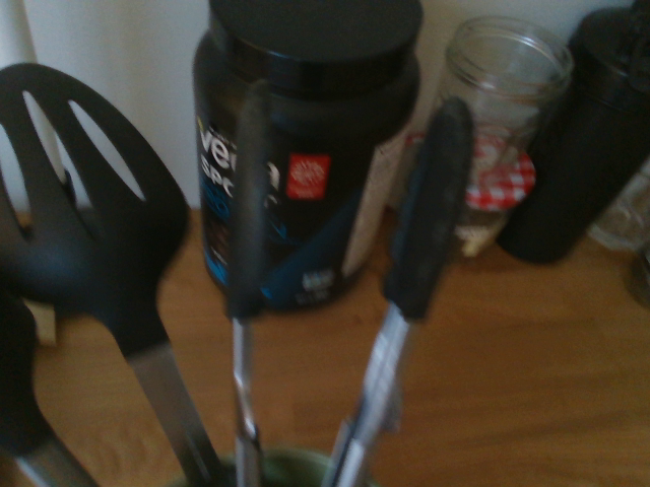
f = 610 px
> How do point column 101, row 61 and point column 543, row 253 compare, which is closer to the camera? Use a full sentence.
Point column 101, row 61 and point column 543, row 253 differ in depth, and the closer of them is point column 101, row 61.
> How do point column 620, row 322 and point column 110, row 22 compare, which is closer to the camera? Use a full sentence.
Point column 620, row 322 and point column 110, row 22 differ in depth, and the closer of them is point column 110, row 22.
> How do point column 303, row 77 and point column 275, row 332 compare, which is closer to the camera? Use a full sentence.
Point column 303, row 77 and point column 275, row 332 differ in depth, and the closer of them is point column 303, row 77.
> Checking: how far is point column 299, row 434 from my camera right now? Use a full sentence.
In this image, the depth of point column 299, row 434 is roughly 44.3 cm.
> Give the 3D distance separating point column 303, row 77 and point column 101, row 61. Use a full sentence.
The vector from point column 303, row 77 to point column 101, row 61 has a length of 18.8 cm.
